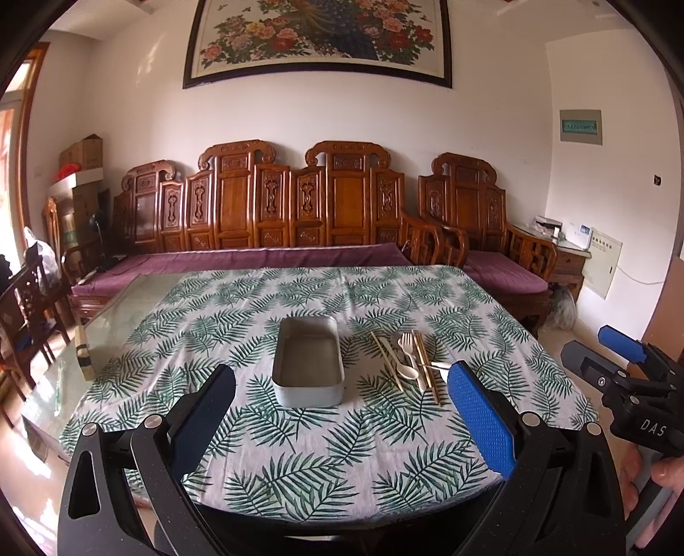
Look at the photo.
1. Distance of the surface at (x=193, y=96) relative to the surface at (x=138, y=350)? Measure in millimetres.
Approximately 1657 millimetres
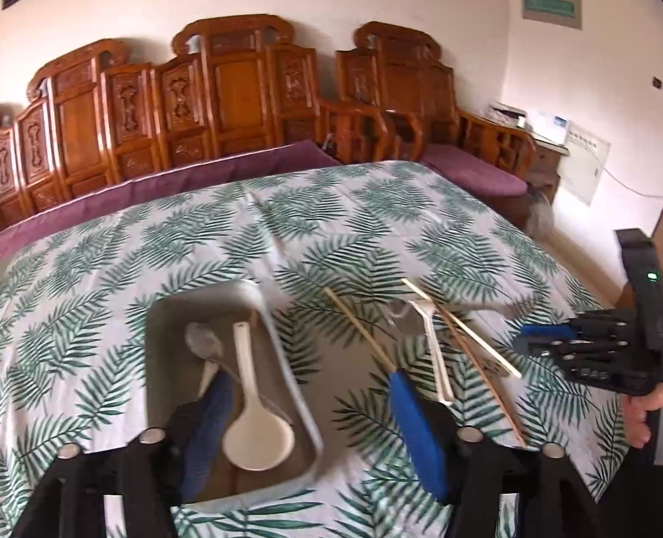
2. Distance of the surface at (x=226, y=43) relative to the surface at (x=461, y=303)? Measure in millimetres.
Approximately 1290 millimetres
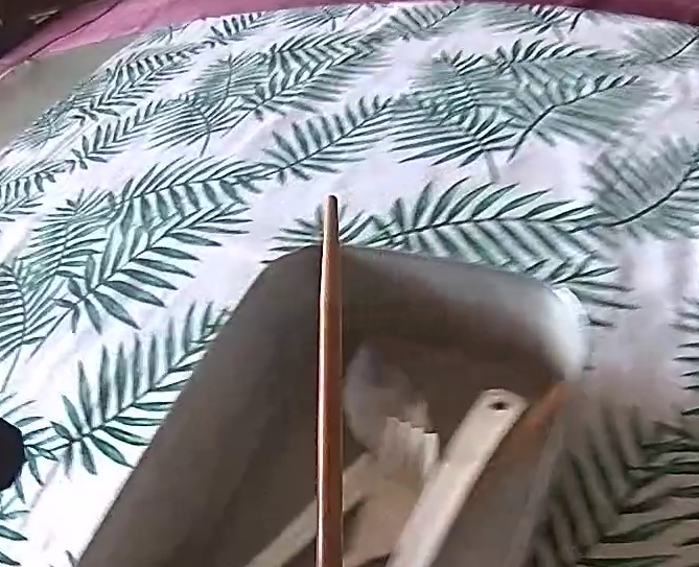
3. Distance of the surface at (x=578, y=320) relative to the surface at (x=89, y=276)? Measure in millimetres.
Approximately 285 millimetres
